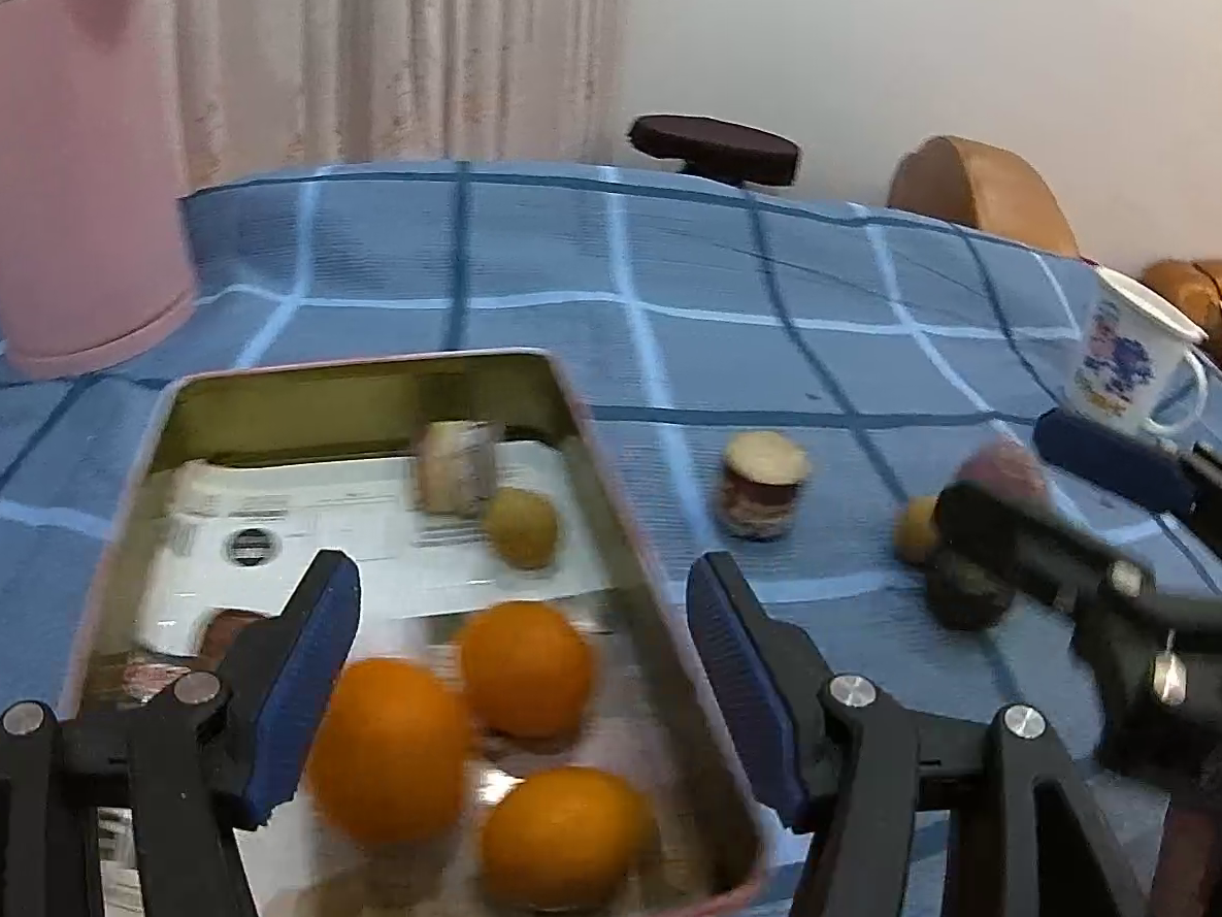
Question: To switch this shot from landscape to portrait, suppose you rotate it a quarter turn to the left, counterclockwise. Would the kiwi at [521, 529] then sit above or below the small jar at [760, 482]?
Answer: below

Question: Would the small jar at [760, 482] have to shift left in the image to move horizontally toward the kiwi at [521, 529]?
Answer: yes

